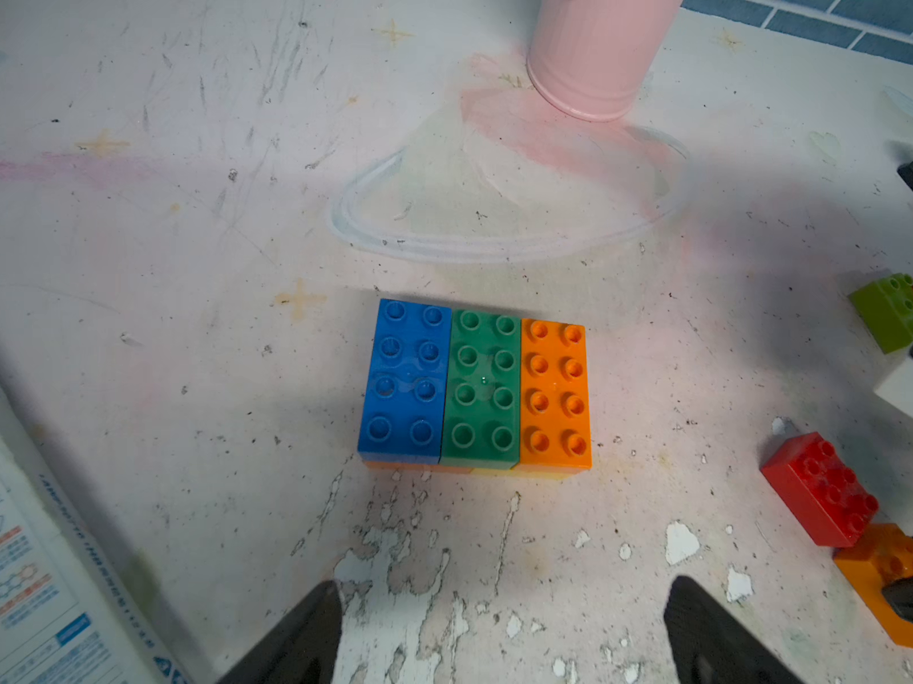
- How far away is the blue brick located at (404, 379) from the hand's fingertips? Roughly is fine.
- 9cm
- Tell me if the tool tip is pointed at the orange brick located at (556, 393) with no more than 1cm of miss.
- no
- From the tips of the fingers, how far forward along the approach axis is the orange brick located at (556, 393)? Roughly is fine.
- 9cm
- How far should the hand move laterally to line up with the green brick located at (482, 384)? Roughly is fine.
- left 1cm
